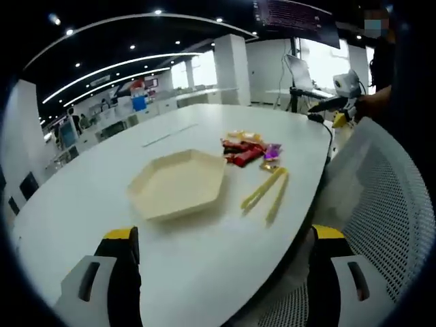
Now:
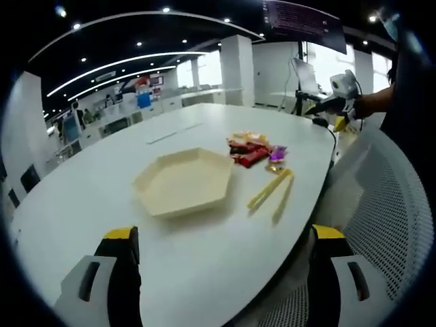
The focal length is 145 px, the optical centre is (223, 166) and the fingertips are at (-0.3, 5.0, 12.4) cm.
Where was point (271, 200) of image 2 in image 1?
[265, 199]
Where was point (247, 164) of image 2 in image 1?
[241, 163]
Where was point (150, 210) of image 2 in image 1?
[145, 214]
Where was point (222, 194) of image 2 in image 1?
[214, 195]
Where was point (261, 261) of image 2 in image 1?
[257, 261]
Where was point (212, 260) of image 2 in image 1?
[207, 262]
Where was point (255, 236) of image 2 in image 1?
[250, 236]
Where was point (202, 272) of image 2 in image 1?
[198, 274]
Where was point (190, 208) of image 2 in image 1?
[183, 210]
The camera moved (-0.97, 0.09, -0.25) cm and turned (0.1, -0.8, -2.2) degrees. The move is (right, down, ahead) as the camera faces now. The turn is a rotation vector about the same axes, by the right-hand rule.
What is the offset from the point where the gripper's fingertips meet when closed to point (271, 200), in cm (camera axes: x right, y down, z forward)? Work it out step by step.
In image 1: (265, 199)
Lens distortion: small
With the camera's turn undone = (265, 199) rotated by (-0.1, 0.8, 2.2) degrees = (266, 201)
Parallax in x = 266 - 271 = -5 px, too small to triangulate
Depth ≈ 24.9 cm
Right of the camera ≈ 8.7 cm
Down from the camera ≈ 6.1 cm
From the fingertips = (right, down, depth) - fingertips = (8.7, 6.1, 24.9) - (-0.3, 5.0, 12.4) = (9.0, 1.1, 12.5) cm
Would the fingertips close on that exact spot? no
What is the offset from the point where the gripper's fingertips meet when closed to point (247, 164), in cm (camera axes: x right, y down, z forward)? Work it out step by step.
In image 1: (241, 163)
Lens distortion: small
With the camera's turn undone = (241, 163) rotated by (-0.1, 0.8, 2.2) degrees = (243, 164)
Parallax in x = 243 - 247 = -4 px, too small to triangulate
Depth ≈ 34.0 cm
Right of the camera ≈ 5.8 cm
Down from the camera ≈ -0.5 cm
From the fingertips = (right, down, depth) - fingertips = (5.8, -0.5, 34.0) - (-0.3, 5.0, 12.4) = (6.1, -5.5, 21.6) cm
Would the fingertips close on that exact spot? no
